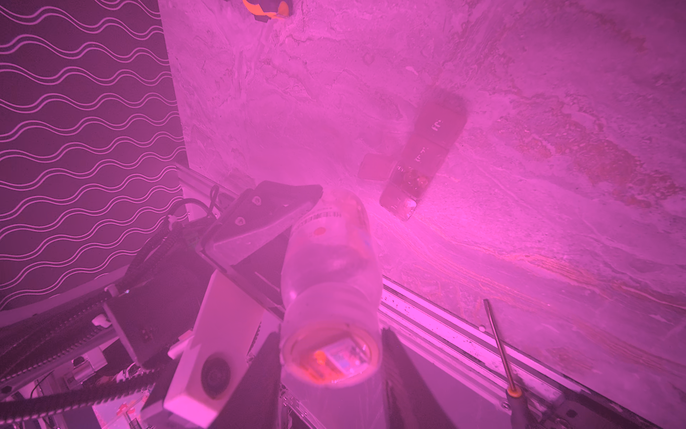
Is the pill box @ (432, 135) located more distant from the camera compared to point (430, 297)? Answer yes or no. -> No
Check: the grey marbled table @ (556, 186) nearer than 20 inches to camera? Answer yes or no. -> Yes
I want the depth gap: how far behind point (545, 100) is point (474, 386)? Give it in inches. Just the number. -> 4.6
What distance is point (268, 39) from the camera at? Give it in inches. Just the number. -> 13.0
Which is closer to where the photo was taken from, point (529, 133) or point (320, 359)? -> point (320, 359)
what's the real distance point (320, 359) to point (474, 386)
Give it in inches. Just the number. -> 13.0
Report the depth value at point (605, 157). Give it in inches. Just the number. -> 7.1
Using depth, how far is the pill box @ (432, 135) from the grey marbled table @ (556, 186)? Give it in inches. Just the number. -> 4.3
